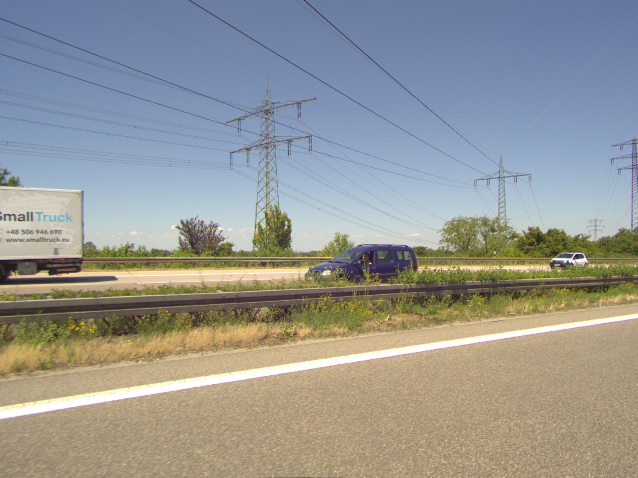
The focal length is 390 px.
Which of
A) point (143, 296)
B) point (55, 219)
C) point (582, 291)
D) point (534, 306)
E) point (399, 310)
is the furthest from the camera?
point (55, 219)

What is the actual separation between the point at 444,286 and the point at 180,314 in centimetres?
625

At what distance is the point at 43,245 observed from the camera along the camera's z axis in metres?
14.6

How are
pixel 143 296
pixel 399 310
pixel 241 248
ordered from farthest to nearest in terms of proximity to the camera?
pixel 241 248 → pixel 399 310 → pixel 143 296

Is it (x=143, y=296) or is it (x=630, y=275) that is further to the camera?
(x=630, y=275)

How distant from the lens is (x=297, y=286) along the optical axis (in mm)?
7586

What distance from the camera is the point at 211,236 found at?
105 ft

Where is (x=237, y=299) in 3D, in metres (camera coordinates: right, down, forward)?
(-1.46, 1.04, 6.93)

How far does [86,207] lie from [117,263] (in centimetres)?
244

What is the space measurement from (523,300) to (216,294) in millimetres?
7760

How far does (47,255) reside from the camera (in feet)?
47.9

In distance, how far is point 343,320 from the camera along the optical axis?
7423 millimetres

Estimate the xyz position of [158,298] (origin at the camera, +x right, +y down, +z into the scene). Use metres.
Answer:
(-2.63, 0.94, 6.34)

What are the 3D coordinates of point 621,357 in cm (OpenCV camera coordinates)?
(412, 155, 547)

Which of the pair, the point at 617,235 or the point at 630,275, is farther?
the point at 617,235

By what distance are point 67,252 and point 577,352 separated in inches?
644

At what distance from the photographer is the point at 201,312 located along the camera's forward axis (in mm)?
6806

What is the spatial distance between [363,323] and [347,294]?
852 mm

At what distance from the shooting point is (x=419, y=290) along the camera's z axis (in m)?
9.27

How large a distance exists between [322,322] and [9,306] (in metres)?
4.76

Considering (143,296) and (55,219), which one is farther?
(55,219)

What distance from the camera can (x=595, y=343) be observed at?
20.3 feet

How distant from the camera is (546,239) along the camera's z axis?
167 feet
